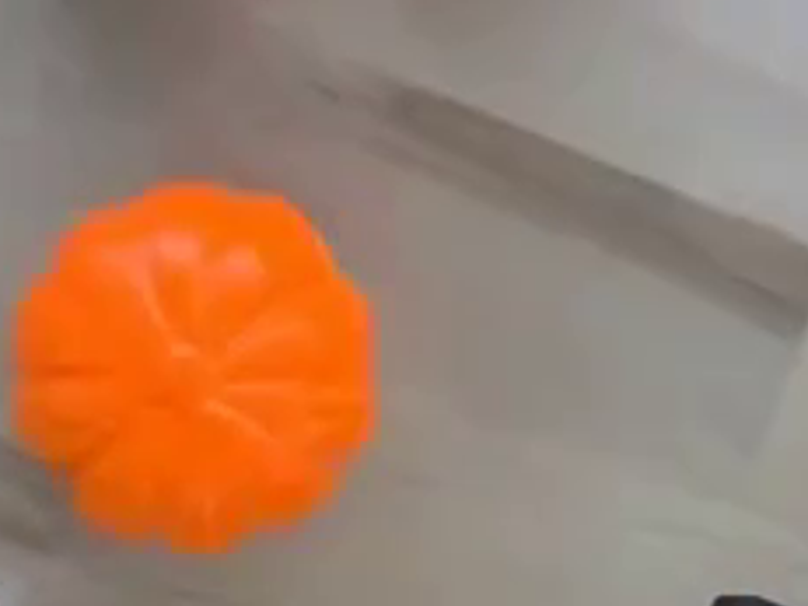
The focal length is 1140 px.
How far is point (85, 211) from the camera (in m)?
0.180
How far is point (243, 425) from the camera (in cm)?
14.8
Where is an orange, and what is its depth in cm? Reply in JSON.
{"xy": [194, 369], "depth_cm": 14.7}
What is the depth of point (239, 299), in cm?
14.8
